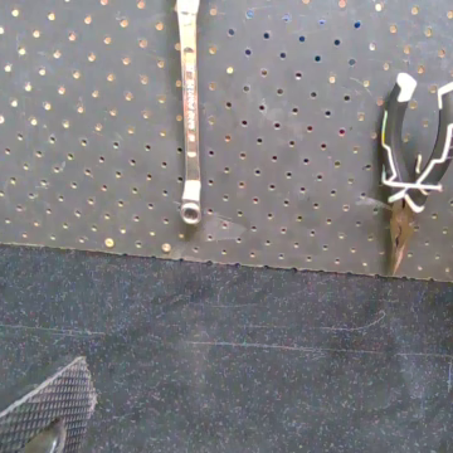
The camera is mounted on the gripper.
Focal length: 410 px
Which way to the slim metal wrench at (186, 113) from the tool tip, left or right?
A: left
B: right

A

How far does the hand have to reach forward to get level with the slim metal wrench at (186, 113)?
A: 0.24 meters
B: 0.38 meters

A

